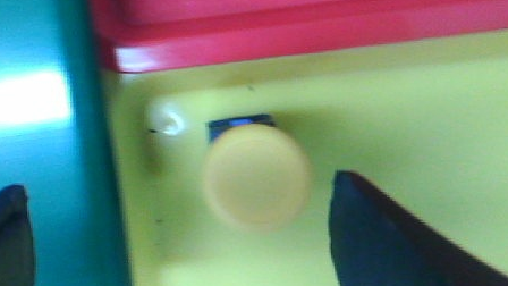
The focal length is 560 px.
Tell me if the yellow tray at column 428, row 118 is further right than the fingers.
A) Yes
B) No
A)

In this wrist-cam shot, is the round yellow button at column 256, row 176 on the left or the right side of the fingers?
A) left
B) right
B)

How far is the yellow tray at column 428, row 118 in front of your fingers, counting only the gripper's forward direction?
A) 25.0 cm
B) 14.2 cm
B)

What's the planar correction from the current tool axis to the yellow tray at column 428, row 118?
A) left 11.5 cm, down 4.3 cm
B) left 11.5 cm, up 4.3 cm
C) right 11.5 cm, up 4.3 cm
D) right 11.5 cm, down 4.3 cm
D)

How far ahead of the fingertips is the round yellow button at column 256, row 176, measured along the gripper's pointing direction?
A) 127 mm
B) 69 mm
B)

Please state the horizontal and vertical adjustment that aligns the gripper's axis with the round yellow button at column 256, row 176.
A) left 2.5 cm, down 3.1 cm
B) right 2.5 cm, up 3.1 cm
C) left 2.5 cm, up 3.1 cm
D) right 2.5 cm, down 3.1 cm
D)

